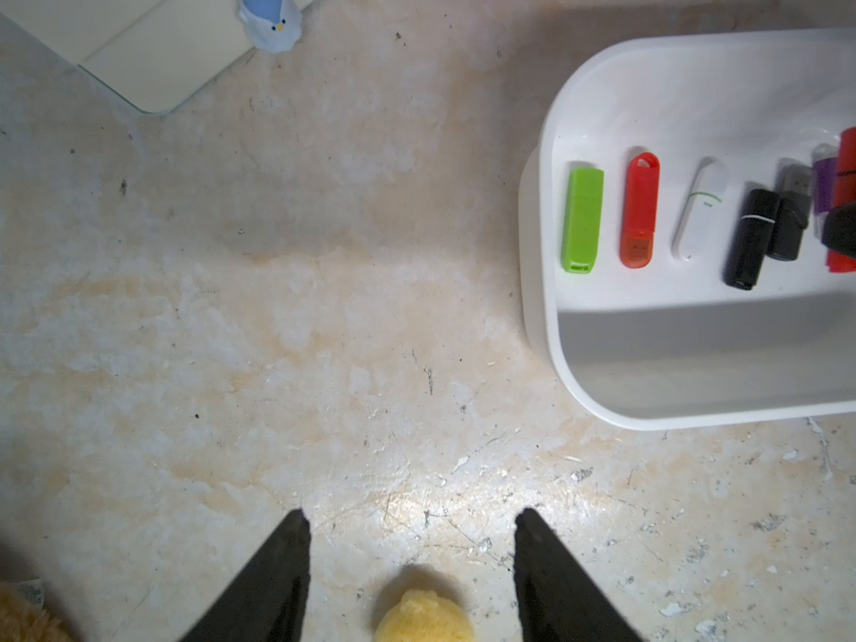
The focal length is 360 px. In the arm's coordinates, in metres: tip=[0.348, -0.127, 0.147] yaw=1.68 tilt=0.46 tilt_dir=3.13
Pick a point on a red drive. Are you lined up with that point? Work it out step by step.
Red drive: pixel (643, 170)
Going straight down, the gripper lands at: (413, 403)
Offset right in the picture ≈ 0.139 m
Offset up in the picture ≈ 0.134 m
Picture right, in the arm's axes = (cos(yaw), sin(yaw)) = (cos(1.68), sin(1.68)) = (-0.109, 0.994)
Picture up, in the arm's axes = (-sin(yaw), cos(yaw)) = (-0.994, -0.109)
Move = offset right × picture right + offset up × picture up = 0.139 × (-0.109, 0.994) + 0.134 × (-0.994, -0.109) = (-0.148, 0.124) m
New position = tip + move = (0.348, -0.127) + (-0.148, 0.124) = (0.200, -0.003) m
Distance to move = √((-0.148)² + 0.124²) = 0.193 m
Lined up (within 0.02 m)? 0.193 ≥ 0.02, so no
